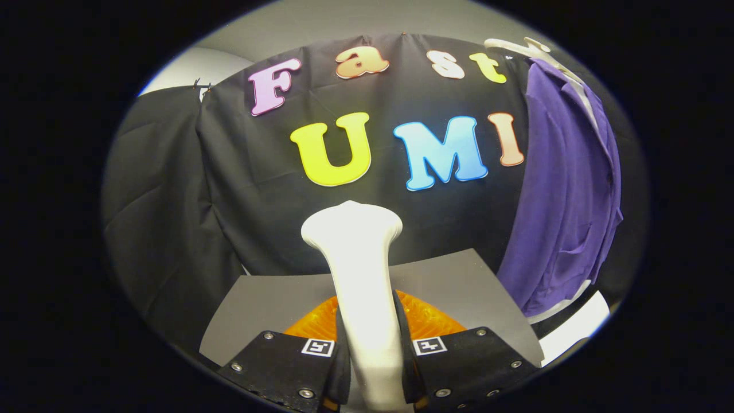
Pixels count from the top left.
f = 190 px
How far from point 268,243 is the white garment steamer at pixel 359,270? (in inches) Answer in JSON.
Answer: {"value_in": 30.3}
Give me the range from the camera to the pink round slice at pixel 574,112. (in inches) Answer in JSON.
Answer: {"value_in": null}
